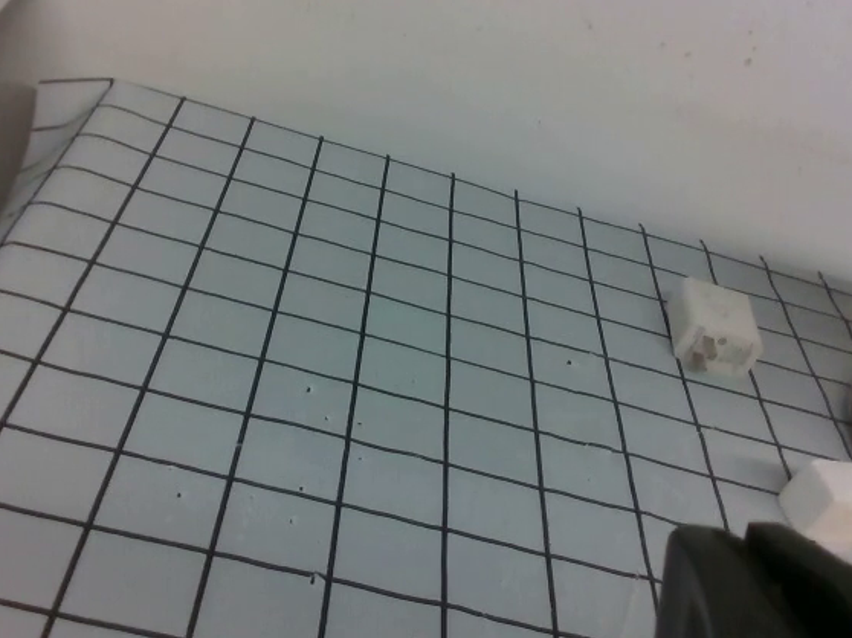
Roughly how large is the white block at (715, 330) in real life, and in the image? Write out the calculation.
True span ~ 5.8 cm
Opposite edges: (669, 317), (760, 343)
Apparent span = sqrt((760 - 669)**2 + (343 - 317)**2) = 95 px
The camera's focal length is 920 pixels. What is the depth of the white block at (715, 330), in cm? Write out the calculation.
Distance from the camera = focal length * true span / apparent span = 920 * 5.8 / 95 = 56.2 cm
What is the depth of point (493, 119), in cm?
67.9
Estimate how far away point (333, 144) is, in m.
0.686
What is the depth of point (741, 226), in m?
0.725
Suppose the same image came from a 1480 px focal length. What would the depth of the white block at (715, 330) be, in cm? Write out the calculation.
Distance from the camera = focal length * true span / apparent span = 1480 * 5.8 / 95 = 90.4 cm
